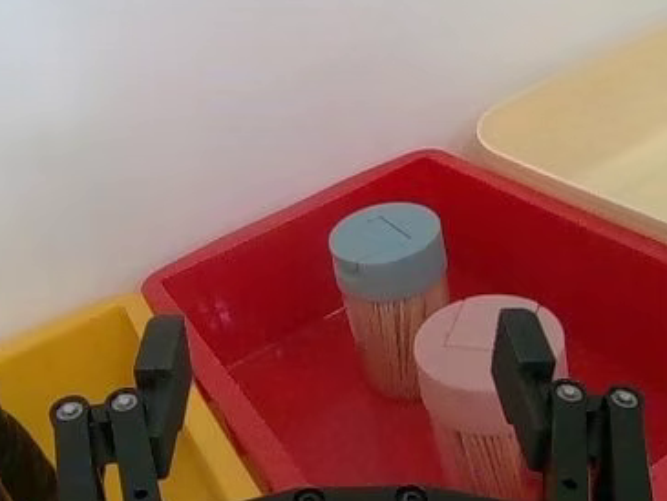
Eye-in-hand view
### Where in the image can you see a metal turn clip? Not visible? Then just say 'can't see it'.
can't see it

